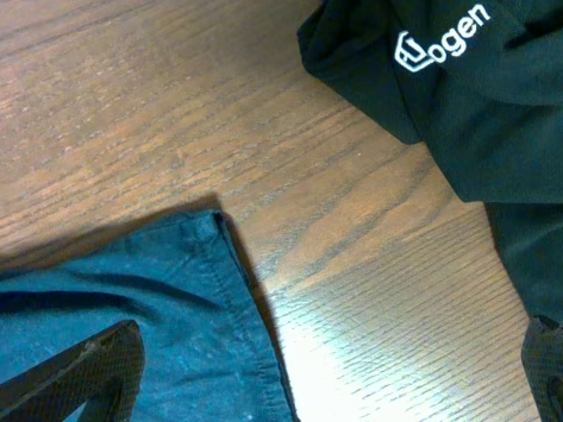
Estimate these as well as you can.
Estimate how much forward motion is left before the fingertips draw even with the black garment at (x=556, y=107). The black garment at (x=556, y=107) is 139 mm ahead.
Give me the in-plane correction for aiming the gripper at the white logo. That's 43 mm right and 60 mm up.
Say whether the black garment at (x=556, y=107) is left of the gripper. no
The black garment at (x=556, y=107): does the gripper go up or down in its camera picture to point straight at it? Move the hand up.
